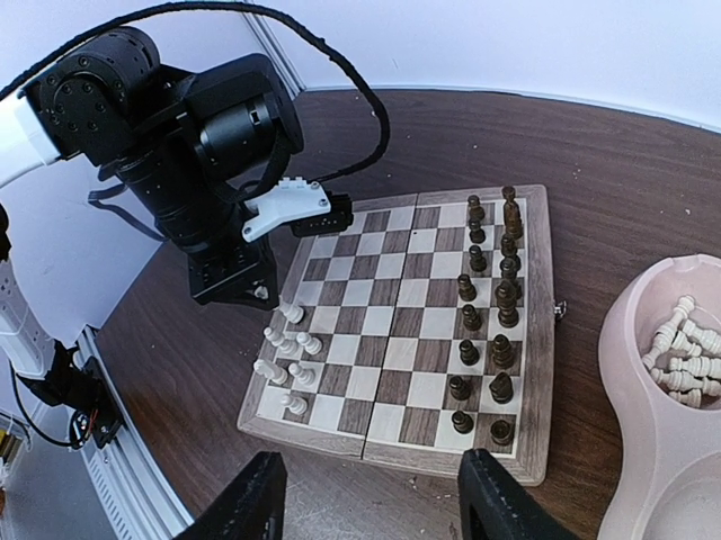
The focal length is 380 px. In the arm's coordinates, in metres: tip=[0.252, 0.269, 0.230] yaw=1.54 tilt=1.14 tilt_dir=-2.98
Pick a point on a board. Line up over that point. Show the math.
Board: at (374, 286)
Going straight down, the gripper lands at: (483, 501)
Error right in the image ≈ -0.073 m
Error up in the image ≈ 0.210 m
Image right, in the arm's axes = (cos(yaw), sin(yaw)) = (cos(1.54), sin(1.54)) = (0.031, 1.000)
Image up, in the arm's axes = (-sin(yaw), cos(yaw)) = (-1.000, 0.031)
Move = error right * image right + error up * image up = -0.073 * (0.031, 1.000) + 0.210 * (-1.000, 0.031) = (-0.212, -0.066) m
New position = tip + move = (0.252, 0.269) + (-0.212, -0.066) = (0.040, 0.203) m
Distance to move = sqrt((-0.212)^2 + (-0.066)^2) = 0.222 m
Lined up to begin with (within 0.02 m)? 0.222 >= 0.02, so no
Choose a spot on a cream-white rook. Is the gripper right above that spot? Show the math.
Cream-white rook: at (264, 368)
Going straight down, the gripper lands at: (483, 501)
Error right in the image ≈ -0.173 m
Error up in the image ≈ 0.125 m
Image right, in the arm's axes = (cos(yaw), sin(yaw)) = (cos(1.54), sin(1.54)) = (0.031, 1.000)
Image up, in the arm's axes = (-sin(yaw), cos(yaw)) = (-1.000, 0.031)
Move = error right * image right + error up * image up = -0.173 * (0.031, 1.000) + 0.125 * (-1.000, 0.031) = (-0.130, -0.169) m
New position = tip + move = (0.252, 0.269) + (-0.130, -0.169) = (0.122, 0.100) m
Distance to move = sqrt((-0.130)^2 + (-0.169)^2) = 0.213 m
Lined up (within 0.02 m)? 0.213 >= 0.02, so no
